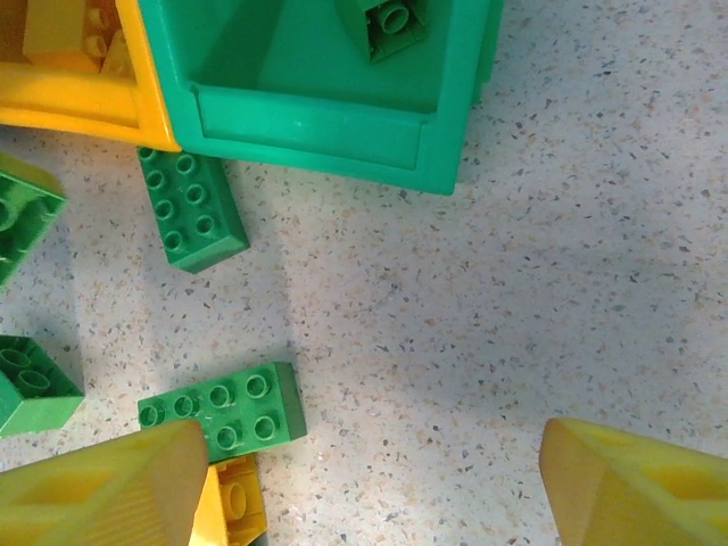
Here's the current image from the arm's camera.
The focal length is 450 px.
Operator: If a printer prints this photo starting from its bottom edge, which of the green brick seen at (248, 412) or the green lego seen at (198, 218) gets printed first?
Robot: the green brick
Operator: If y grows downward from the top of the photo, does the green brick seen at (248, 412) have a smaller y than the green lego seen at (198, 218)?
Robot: no
